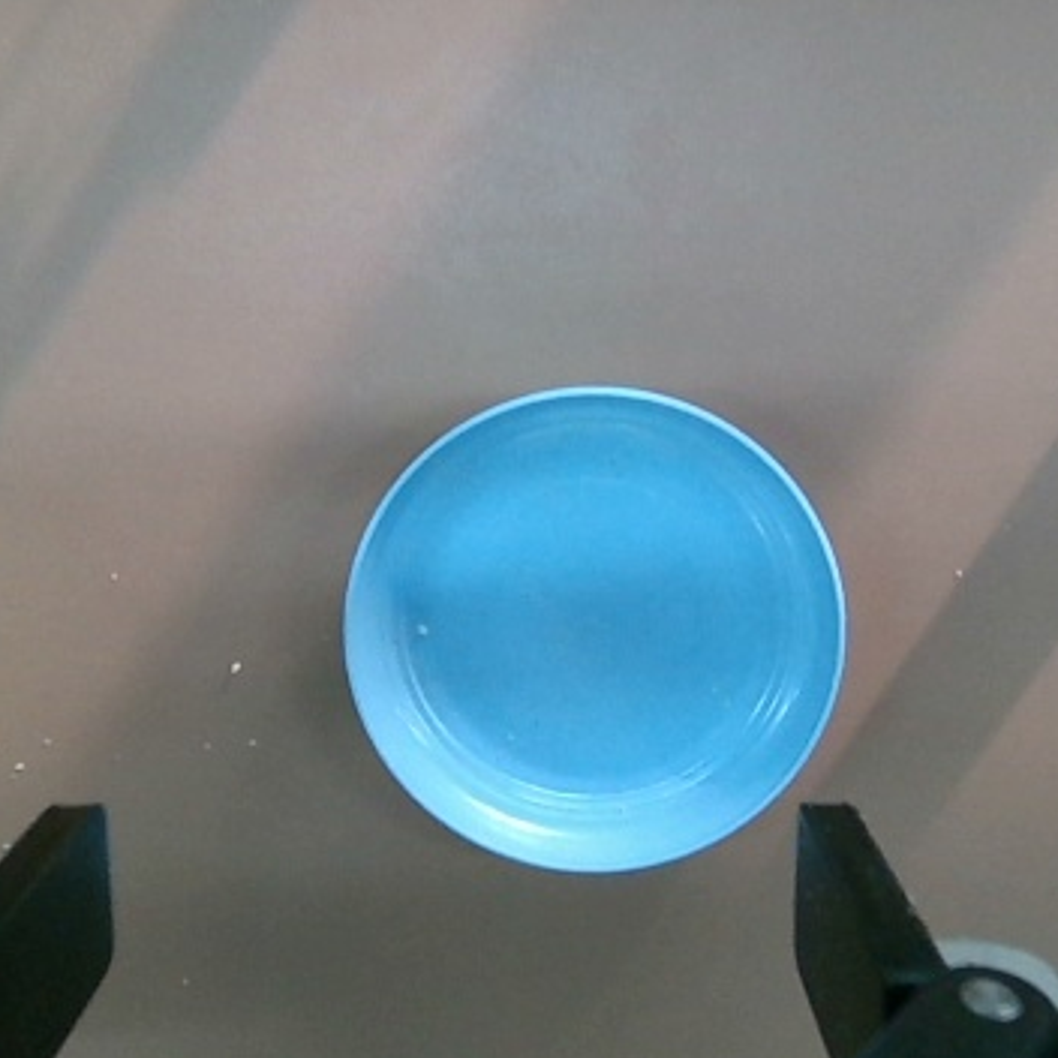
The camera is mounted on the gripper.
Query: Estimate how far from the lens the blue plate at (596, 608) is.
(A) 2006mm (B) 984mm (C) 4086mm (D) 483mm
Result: (D) 483mm
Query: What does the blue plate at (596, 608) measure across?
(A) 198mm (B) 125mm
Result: (A) 198mm
